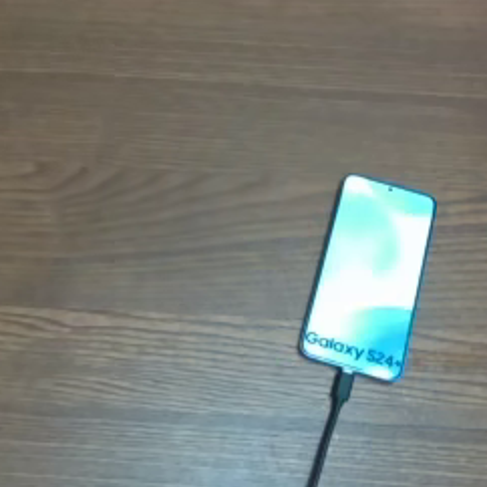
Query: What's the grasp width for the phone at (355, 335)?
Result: 73 millimeters.
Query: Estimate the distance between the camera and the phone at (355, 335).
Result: 474 millimeters.
